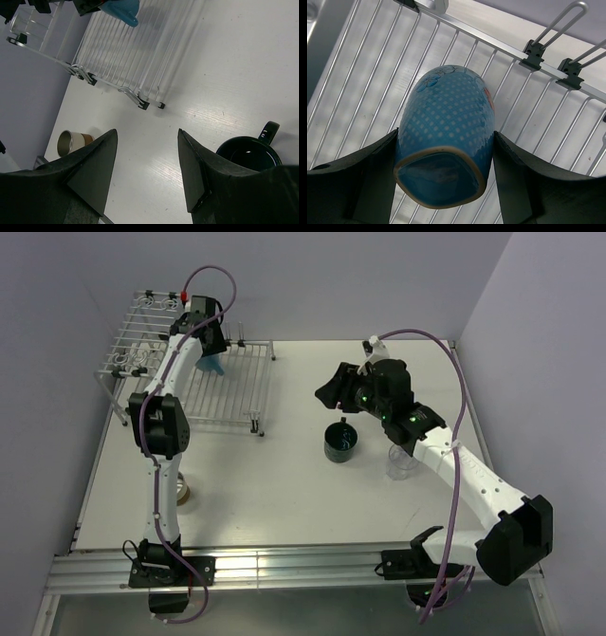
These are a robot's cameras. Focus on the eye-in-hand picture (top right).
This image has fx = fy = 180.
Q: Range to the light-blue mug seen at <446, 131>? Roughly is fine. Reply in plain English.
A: Roughly 97 mm from the viewpoint.
